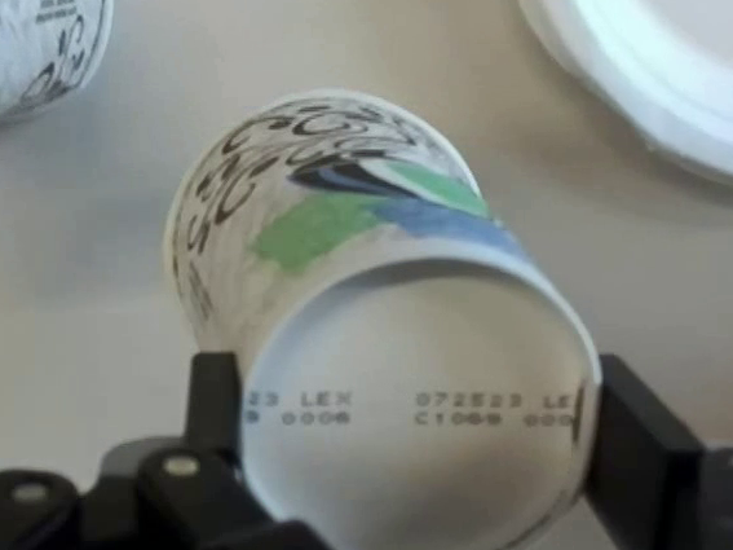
1. the depth at the held paper cup at 389,343?
Options: 8.8 inches | 6.2 inches | 12.6 inches
6.2 inches
2. Now find how far the held paper cup at 389,343 is from the point at 176,335.
Options: 7.0 inches | 12.5 inches
7.0 inches
3. What's the range from the camera to the point at 151,471?
Options: 17.0 inches | 8.9 inches | 4.6 inches
4.6 inches
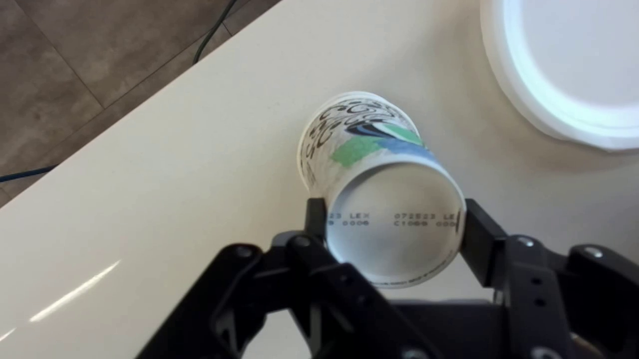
4. the depth at the bench at 164,209?
Options: 3.2 inches | 5.0 inches | 12.3 inches | 7.8 inches
12.3 inches
5. Now find how far the bench at 164,209 is from the point at 298,205.
Options: 4.5 inches | 24.6 inches | 14.0 inches | 7.9 inches
4.5 inches
6. What's the range from the camera to the point at 563,336?
Options: 2.9 inches | 4.5 inches
2.9 inches
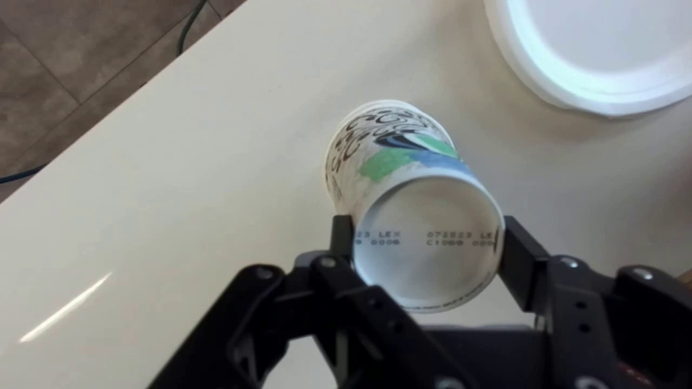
7. the depth at the tabletop at 162,216?
Options: 25.3 inches | 12.9 inches | 6.6 inches
12.9 inches
8. Now find how far the point at 10,205 is from the point at 155,246.
Options: 2.0 inches | 3.0 inches | 4.5 inches | 1.3 inches
4.5 inches
9. What's the range from the camera to the point at 654,43?
Options: 2.5 inches | 5.4 inches | 11.7 inches | 25.3 inches
11.7 inches
